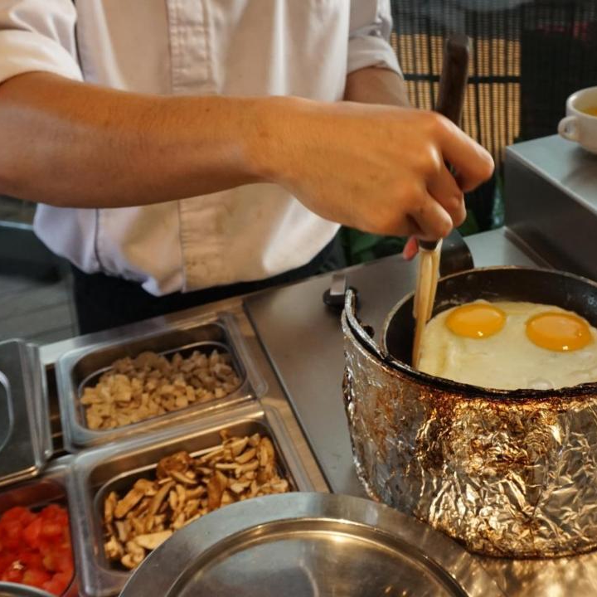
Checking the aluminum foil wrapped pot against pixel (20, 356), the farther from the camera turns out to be pixel (20, 356).
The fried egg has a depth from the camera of 77.6 cm.
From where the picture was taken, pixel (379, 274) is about 98.7 cm away.
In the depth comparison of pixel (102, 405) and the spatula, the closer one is the spatula.
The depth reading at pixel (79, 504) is 75.6 cm.
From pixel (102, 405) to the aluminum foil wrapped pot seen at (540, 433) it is 39.8 cm.
